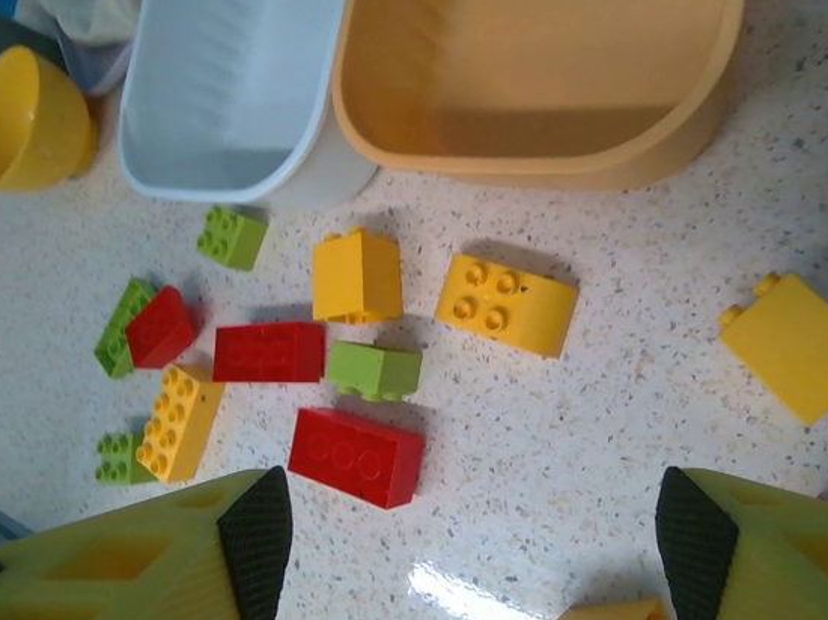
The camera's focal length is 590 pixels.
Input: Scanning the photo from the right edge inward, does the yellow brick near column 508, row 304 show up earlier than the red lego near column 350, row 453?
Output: yes
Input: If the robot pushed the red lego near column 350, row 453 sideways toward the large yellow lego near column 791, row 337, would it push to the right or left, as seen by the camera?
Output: right
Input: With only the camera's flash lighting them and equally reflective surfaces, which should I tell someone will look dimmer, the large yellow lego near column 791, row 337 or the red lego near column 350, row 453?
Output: the red lego
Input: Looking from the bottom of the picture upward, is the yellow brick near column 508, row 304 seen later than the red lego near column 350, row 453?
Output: yes
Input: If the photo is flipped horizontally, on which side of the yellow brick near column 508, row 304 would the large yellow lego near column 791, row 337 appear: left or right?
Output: left
